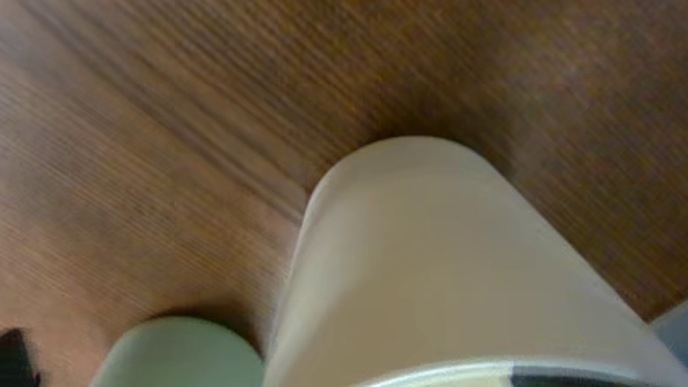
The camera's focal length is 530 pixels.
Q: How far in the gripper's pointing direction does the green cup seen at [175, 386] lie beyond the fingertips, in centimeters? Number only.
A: 4.2
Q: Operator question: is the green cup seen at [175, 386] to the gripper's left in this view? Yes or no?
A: Yes
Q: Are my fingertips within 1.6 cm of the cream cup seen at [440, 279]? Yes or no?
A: No
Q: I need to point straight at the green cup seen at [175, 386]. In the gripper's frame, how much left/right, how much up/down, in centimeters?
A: left by 3.1, down by 5.6
